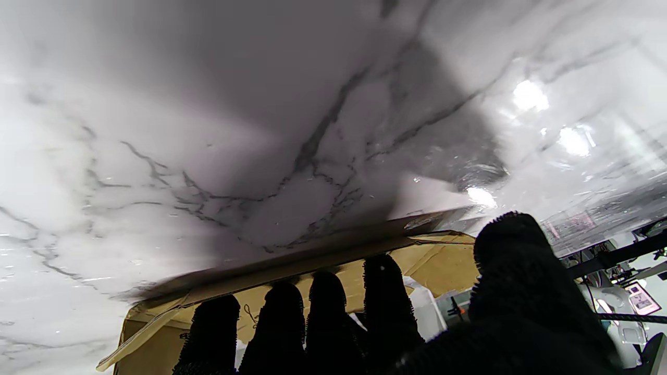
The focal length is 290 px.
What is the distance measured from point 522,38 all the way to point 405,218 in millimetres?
89

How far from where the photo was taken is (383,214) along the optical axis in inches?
4.90

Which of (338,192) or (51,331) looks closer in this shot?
(338,192)

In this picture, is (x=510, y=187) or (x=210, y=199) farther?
(x=510, y=187)

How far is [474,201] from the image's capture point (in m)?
0.145

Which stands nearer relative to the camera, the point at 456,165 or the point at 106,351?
the point at 456,165

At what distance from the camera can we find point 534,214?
0.676 feet

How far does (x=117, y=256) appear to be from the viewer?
9.3 centimetres

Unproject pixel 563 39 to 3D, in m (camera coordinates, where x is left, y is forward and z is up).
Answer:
(-0.053, 0.063, 0.034)

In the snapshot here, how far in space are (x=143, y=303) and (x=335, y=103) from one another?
0.124 meters

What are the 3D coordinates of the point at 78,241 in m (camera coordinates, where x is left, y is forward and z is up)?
(0.071, 0.080, -0.015)

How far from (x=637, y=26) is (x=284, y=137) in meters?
0.088

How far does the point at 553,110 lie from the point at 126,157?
0.117 meters

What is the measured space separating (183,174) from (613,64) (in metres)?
0.117

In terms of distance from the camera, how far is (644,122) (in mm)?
116

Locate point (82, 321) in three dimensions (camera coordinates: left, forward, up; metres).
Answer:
(0.123, 0.141, -0.066)

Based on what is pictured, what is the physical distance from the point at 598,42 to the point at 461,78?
0.117ft

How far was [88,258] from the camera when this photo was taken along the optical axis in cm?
8.9

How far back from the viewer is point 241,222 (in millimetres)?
96

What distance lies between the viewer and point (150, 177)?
0.066 meters

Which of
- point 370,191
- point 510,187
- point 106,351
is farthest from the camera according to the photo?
point 106,351

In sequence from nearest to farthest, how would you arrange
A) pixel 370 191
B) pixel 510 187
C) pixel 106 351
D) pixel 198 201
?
pixel 198 201 → pixel 370 191 → pixel 510 187 → pixel 106 351

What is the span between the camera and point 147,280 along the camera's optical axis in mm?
118
